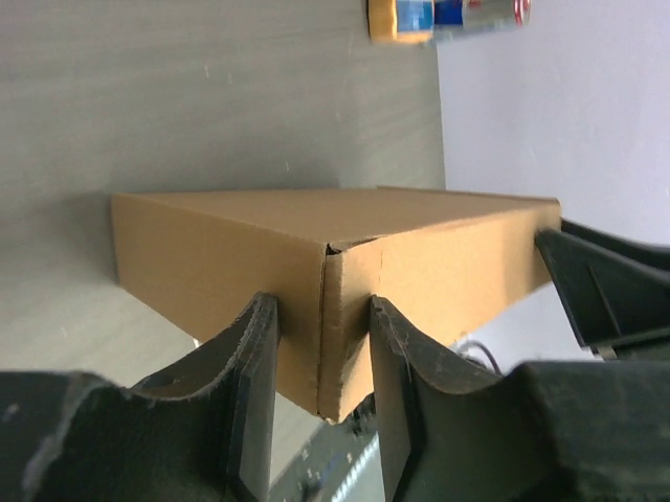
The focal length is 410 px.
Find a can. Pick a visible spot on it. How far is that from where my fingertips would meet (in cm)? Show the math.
Where the fingertips would meet: at (326, 303), depth: about 14.9 cm
Can: at (477, 16), depth: about 50.3 cm
Forward = object depth - fingertip depth = 50.3 - 14.9 = 35.4 cm
Right of the fingertips: about 17.9 cm
Down from the fingertips: about -31.2 cm
Straight-line distance = sqrt(forward^2 + right^2 + down^2) = sqrt(35.4^2 + 17.9^2 + (-31.2)^2) = 50.5 cm
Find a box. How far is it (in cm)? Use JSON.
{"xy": [452, 256], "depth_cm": 18.7}
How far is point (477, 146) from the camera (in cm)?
67.7
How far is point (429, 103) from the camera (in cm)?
62.2
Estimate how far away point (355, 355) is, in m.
0.136
